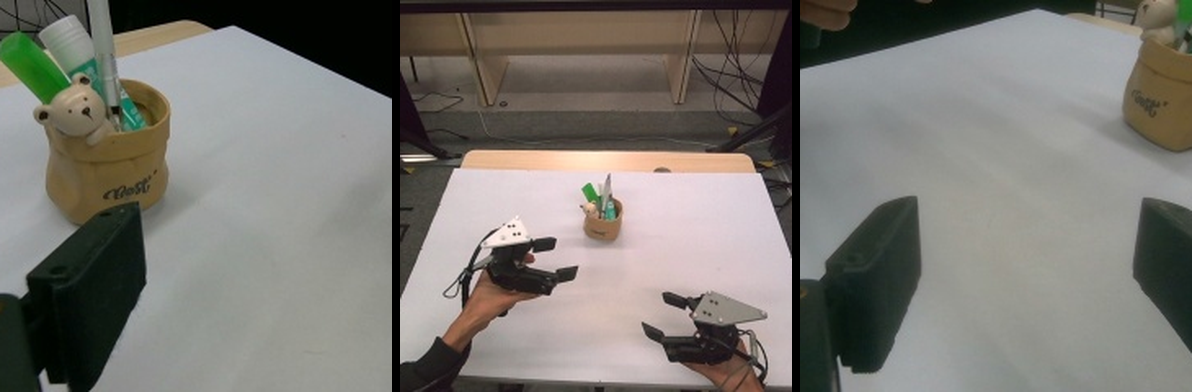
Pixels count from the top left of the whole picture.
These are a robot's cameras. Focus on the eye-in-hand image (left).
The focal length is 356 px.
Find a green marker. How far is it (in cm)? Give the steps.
Location: (31, 66)
Edge pixels: (19, 79), (44, 54)
Apparent size = sqrt((44 - 19)^2 + (79 - 54)^2) = 35 px
Real size ≈ 1.9 cm
Depth = focal length * real size / apparent size = 356 * 1.9 / 35 = 19.3 cm
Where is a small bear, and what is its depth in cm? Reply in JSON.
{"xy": [77, 111], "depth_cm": 18.3}
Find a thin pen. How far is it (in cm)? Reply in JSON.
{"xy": [101, 49], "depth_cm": 20.1}
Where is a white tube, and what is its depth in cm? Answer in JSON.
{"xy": [71, 41], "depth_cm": 20.9}
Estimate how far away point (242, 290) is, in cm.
23.9
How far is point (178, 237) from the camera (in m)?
0.259
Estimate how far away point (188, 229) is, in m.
0.267
